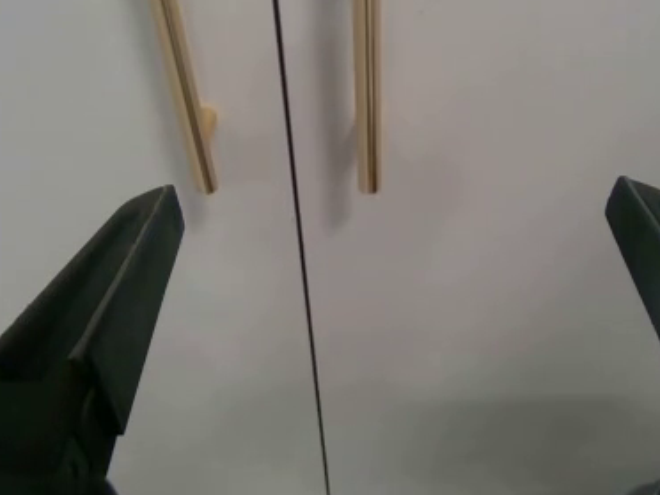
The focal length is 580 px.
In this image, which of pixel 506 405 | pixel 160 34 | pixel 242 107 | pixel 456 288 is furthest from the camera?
pixel 506 405

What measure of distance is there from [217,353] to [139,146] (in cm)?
16.4

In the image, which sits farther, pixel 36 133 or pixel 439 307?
pixel 439 307

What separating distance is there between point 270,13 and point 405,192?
0.11 m

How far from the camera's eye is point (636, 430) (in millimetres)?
467

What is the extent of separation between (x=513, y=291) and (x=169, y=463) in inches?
12.80

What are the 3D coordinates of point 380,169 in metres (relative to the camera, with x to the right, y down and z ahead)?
(0.024, -0.037, 0.262)

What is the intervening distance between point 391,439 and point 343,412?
59 mm

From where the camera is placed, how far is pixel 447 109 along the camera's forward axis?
0.26 metres

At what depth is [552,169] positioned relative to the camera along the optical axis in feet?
0.92

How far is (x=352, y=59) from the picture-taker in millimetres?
242

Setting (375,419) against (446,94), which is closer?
(446,94)

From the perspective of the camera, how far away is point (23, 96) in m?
0.25

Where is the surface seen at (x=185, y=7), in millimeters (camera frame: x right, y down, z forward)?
(-57, -96, 226)

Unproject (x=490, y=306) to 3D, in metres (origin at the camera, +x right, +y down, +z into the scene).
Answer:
(0.101, 0.036, 0.354)

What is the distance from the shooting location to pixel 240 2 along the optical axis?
22.4 cm

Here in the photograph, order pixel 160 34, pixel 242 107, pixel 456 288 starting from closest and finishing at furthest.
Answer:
pixel 160 34 → pixel 242 107 → pixel 456 288

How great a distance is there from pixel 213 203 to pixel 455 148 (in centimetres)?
12.5

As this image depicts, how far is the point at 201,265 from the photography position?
327 mm

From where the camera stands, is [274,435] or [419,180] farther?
[274,435]

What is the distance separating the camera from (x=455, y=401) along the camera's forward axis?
43.1cm

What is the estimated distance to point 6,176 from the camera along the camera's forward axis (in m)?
0.28

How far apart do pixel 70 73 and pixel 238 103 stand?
71 millimetres
